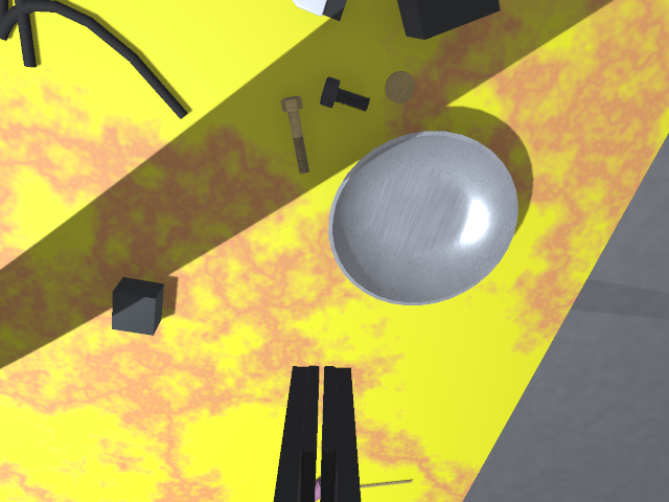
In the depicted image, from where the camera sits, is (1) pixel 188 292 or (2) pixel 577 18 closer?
(2) pixel 577 18

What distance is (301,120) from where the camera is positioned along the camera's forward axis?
1.044ft

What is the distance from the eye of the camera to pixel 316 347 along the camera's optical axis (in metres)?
0.415

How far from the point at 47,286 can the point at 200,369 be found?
0.149 metres

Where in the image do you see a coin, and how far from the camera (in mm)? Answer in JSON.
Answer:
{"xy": [399, 87], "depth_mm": 309}

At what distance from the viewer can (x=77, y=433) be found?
0.453 m

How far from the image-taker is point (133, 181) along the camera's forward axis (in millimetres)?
333

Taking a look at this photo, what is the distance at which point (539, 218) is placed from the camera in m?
0.362

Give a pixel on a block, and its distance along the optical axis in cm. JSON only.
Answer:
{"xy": [137, 305], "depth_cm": 35.8}

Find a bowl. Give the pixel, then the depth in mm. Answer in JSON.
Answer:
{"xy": [422, 218], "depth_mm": 353}

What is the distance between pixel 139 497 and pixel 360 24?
53.4cm

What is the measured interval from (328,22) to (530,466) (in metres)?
2.042

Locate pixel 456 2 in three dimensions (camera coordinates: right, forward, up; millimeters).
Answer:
(65, 238, 133)

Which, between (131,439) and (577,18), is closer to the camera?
(577,18)

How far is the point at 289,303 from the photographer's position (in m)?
0.391

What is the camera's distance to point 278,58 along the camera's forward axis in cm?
29.8

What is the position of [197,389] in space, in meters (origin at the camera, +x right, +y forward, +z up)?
(-0.134, 0.432, -0.135)

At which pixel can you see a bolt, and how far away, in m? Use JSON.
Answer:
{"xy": [342, 96], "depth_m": 0.299}

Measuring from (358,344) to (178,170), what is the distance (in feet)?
0.719

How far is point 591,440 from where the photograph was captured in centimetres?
178.2

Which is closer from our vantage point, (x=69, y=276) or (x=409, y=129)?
(x=409, y=129)
